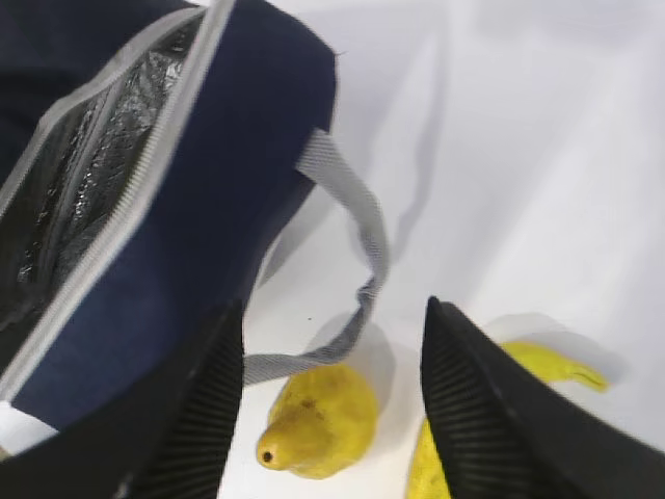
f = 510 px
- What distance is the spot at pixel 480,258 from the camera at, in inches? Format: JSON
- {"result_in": 12.2}
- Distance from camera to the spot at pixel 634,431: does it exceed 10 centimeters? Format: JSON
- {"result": true}
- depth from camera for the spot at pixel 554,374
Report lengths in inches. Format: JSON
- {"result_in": 10.7}
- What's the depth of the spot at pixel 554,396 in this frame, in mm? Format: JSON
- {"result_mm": 80}
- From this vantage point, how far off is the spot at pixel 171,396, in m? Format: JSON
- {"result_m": 0.079}
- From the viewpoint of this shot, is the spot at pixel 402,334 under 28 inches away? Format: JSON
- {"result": true}
